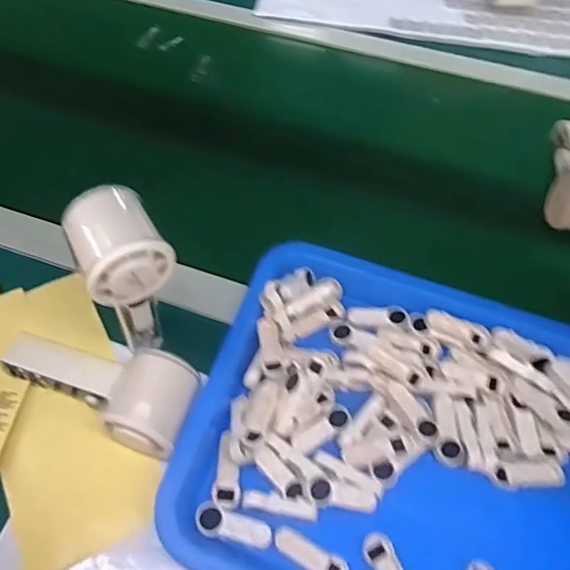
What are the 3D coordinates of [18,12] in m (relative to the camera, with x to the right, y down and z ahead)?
(-0.313, -0.320, 0.565)

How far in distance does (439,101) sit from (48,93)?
501mm

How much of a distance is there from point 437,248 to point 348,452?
16.41 inches

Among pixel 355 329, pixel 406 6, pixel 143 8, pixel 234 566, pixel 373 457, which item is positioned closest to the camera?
pixel 234 566

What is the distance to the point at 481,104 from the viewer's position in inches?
26.94

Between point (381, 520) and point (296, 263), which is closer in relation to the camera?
point (381, 520)

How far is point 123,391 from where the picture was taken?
36.2cm

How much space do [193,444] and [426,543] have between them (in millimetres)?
169

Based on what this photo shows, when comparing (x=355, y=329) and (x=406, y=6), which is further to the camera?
(x=406, y=6)

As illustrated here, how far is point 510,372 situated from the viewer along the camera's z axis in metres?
0.428

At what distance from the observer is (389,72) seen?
0.679 meters

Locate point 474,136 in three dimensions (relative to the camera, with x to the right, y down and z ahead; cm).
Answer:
(24.7, -19.6, 69.8)

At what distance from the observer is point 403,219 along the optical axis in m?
0.728

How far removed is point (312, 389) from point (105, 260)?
185 mm

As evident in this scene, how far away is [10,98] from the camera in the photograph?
0.571 m

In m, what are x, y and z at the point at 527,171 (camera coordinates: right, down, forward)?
(0.309, -0.149, 0.693)

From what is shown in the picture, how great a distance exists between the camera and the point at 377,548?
36.6 cm

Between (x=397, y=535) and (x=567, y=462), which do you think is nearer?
(x=397, y=535)

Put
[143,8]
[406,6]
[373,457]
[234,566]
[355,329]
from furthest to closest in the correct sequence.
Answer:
[406,6] > [143,8] > [355,329] > [373,457] > [234,566]

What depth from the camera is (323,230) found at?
71.3 centimetres

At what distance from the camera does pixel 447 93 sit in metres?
0.685

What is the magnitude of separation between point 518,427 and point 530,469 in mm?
29

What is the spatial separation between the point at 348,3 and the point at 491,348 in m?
0.567
